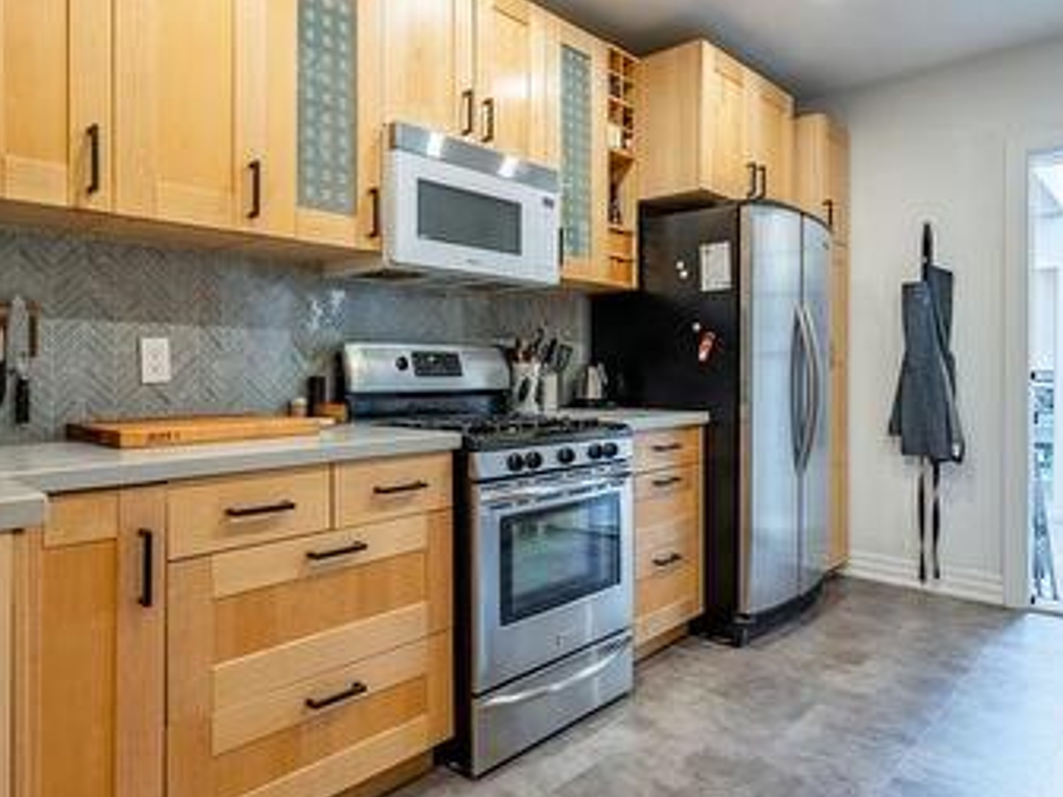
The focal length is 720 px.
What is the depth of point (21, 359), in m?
1.76
